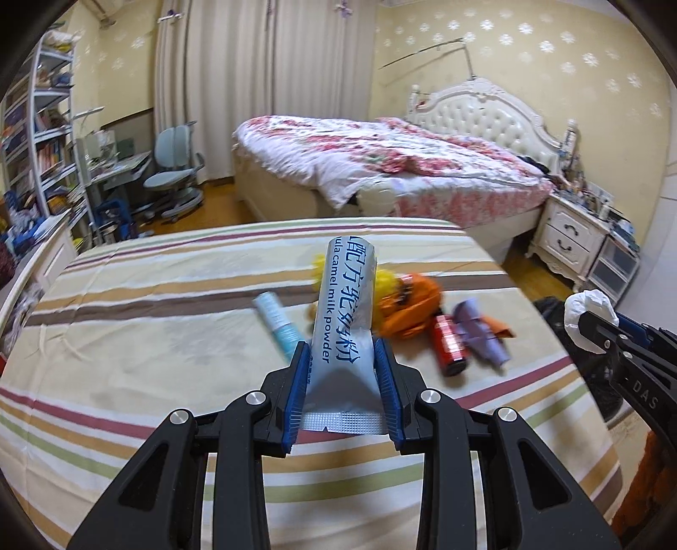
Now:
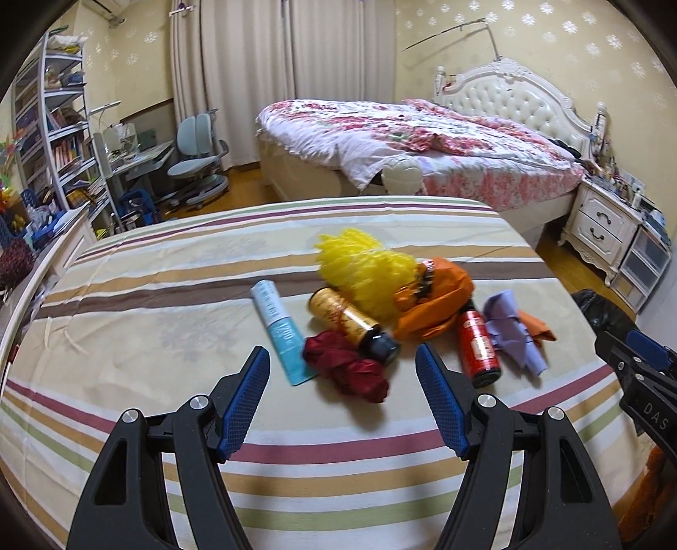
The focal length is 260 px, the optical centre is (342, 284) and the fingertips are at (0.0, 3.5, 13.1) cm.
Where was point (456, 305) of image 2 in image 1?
[429, 311]
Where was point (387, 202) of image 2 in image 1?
[366, 223]
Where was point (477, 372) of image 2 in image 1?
[448, 362]
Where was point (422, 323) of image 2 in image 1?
[402, 325]
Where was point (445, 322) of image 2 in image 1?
[421, 324]
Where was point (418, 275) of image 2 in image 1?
[398, 287]
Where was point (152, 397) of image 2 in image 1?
[169, 398]
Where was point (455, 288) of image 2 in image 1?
[427, 297]
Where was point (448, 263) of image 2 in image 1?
[422, 277]
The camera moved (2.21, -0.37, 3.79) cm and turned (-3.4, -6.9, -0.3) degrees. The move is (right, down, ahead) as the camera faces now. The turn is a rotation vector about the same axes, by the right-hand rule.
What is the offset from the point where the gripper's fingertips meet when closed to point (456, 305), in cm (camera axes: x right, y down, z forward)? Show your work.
In image 1: (429, 311)
Lens distortion: small
Corrected for the turn = (429, 311) rotated by (3.4, 6.9, 0.3) degrees = (465, 297)
Parallax in x = 465 - 456 = 9 px, too small to triangulate
Depth ≈ 16.3 cm
Right of the camera ≈ 7.7 cm
Down from the camera ≈ 1.4 cm
Offset = (right, down, depth) - fingertips = (7.7, 1.4, 16.3) - (0.0, 3.5, 13.1) = (7.7, -2.1, 3.2) cm
Between the fingers? no
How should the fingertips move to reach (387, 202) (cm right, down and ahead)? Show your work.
In image 1: (366, 223)
Lens distortion: too large to triangulate
Depth ≈ 34.3 cm
Right of the camera ≈ 6.3 cm
Down from the camera ≈ -11.3 cm
Offset = (right, down, depth) - fingertips = (6.3, -11.3, 34.3) - (0.0, 3.5, 13.1) = (6.3, -14.8, 21.2) cm
Between the fingers? no
